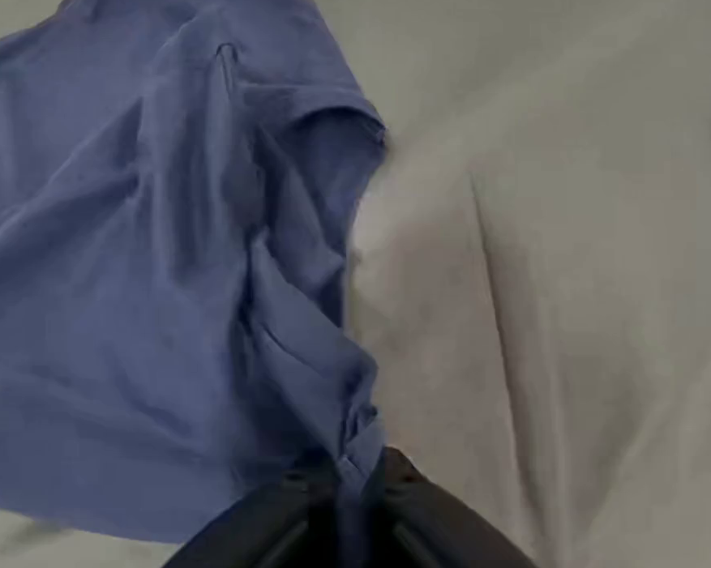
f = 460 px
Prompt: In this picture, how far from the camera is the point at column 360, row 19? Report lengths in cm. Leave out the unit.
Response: 21.9

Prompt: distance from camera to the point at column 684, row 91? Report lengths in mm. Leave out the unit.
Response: 169

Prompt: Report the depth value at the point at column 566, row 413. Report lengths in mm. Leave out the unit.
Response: 128

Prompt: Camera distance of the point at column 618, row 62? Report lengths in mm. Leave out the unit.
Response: 181

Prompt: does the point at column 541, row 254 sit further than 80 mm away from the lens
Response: Yes.

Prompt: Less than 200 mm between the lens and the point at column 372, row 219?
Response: Yes.

